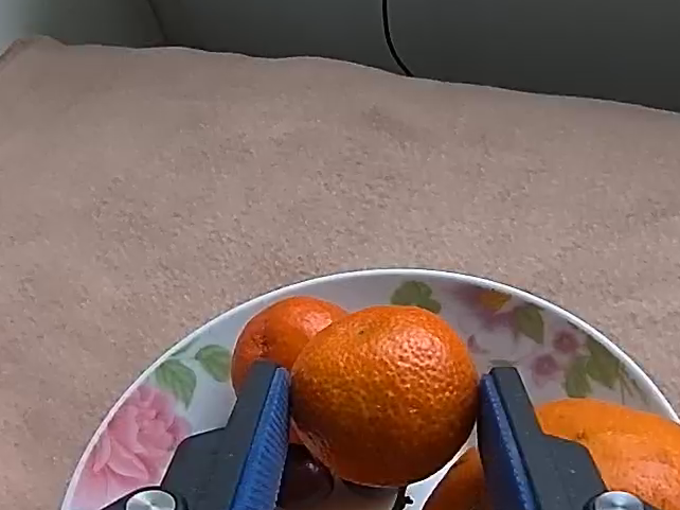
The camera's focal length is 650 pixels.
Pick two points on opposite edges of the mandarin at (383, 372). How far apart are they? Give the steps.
Physical size ≈ 3.5 cm
Opposite edges: (383, 305), (383, 488)
Apparent size = 488 - 305 = 183 px
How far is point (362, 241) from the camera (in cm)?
25.4
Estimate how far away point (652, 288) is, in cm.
21.4
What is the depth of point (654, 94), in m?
0.407
